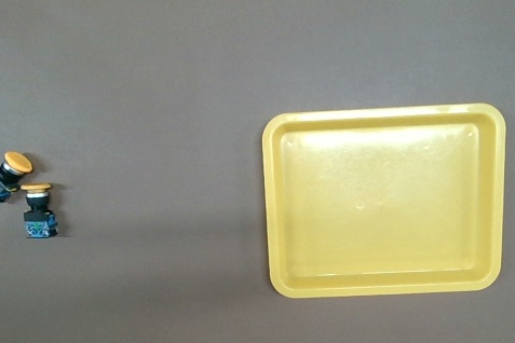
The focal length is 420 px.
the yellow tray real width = 33 cm.
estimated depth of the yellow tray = 61 cm.
